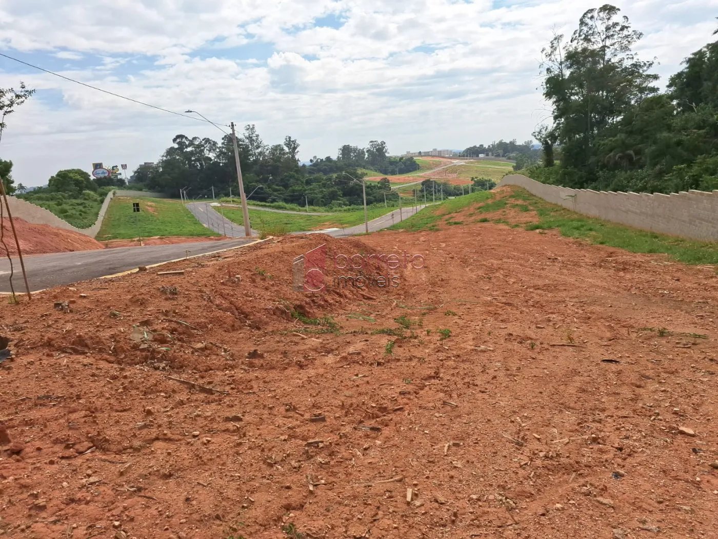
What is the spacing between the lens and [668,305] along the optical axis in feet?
28.3

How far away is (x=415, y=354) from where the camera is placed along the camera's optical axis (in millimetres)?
6629

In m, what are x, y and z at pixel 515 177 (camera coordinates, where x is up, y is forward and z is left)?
(9.07, 44.91, -15.43)

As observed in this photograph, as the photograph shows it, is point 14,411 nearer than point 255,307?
Yes

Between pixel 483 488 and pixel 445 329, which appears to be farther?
pixel 445 329

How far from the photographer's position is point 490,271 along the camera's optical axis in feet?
44.3

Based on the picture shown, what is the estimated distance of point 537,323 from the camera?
8180 millimetres

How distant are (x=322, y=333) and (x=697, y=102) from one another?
35.1 metres

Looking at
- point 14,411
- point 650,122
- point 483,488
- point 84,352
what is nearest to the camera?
point 483,488

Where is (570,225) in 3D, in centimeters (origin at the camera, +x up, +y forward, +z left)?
(212, 2178, -1008)

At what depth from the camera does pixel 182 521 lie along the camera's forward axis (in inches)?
126

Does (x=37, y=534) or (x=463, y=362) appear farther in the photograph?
(x=463, y=362)

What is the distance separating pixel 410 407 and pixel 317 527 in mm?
1997

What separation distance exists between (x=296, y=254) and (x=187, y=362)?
20.6 ft

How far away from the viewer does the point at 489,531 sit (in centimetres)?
322

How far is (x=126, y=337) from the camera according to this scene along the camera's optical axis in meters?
6.10

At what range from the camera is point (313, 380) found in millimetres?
5715

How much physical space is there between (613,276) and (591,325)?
461cm

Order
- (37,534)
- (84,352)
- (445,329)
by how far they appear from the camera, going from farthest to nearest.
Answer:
(445,329) → (84,352) → (37,534)

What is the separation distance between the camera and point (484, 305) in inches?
382

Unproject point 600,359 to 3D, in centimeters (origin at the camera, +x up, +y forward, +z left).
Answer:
(-123, 625, -331)

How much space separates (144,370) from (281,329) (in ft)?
8.64

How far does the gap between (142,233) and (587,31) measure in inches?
1756
